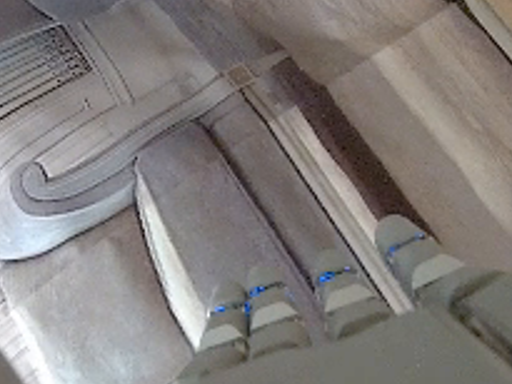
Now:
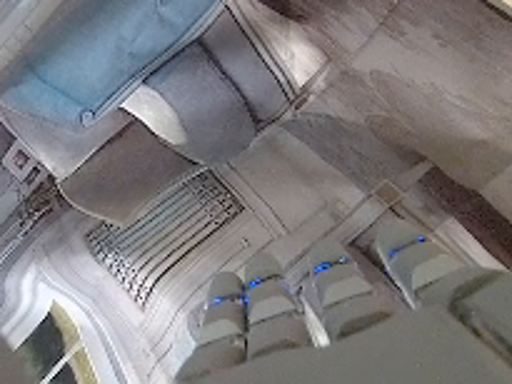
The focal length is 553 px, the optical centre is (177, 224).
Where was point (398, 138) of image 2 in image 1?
[260, 24]
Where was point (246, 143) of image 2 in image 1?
[106, 5]
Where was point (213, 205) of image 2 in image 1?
[58, 62]
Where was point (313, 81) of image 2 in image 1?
out of view
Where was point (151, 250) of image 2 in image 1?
out of view
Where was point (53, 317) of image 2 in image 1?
out of view
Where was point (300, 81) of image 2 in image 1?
out of view
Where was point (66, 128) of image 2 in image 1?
out of view
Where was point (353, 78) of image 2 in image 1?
out of view
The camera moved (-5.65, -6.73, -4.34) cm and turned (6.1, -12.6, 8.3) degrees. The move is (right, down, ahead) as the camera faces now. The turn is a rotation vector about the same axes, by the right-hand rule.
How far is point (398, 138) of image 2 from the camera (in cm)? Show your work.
In image 1: (260, 24)
Lens distortion: small, but non-square pixels can throw off triangulation
Estimated depth: about 63.7 cm
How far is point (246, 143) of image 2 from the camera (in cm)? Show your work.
In image 1: (106, 5)
Lens distortion: small, but non-square pixels can throw off triangulation
Estimated depth: about 73.4 cm
